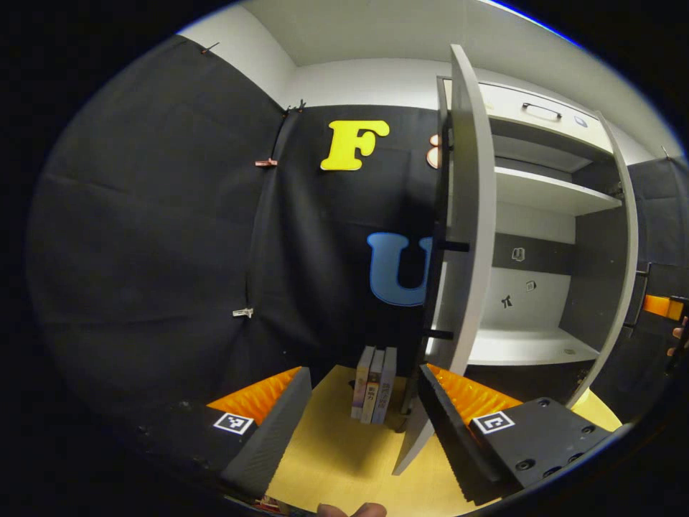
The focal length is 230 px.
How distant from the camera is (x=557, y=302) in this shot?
51.5cm

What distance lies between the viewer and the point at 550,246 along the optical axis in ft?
1.718

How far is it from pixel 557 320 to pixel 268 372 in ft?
4.231

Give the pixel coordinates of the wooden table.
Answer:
(336, 459)

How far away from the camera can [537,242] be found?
0.542 metres

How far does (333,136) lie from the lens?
0.969 meters

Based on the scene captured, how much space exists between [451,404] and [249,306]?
99.1cm

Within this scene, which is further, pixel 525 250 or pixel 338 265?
pixel 338 265

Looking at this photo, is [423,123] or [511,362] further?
[423,123]

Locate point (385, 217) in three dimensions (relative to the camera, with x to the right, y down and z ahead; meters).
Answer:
(0.168, -0.198, 0.937)

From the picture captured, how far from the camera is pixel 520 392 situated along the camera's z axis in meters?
0.450

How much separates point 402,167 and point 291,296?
2.693ft

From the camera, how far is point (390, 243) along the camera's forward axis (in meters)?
0.935

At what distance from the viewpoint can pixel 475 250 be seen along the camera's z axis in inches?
6.59

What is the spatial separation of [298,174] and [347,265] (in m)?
0.523

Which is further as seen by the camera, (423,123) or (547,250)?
(423,123)

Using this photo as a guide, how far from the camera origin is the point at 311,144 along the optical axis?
98.4cm

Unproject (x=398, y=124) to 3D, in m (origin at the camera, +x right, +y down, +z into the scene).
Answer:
(0.242, -0.732, 0.904)
